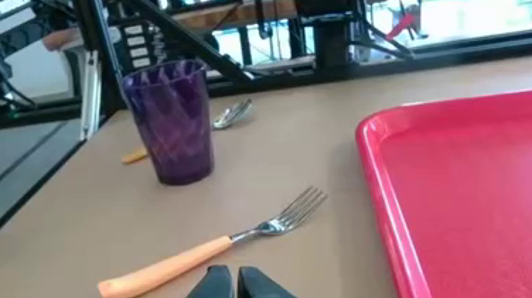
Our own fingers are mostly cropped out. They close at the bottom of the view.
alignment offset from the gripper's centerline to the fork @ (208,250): left: 4 millimetres, down: 100 millimetres
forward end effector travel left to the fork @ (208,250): 241 millimetres
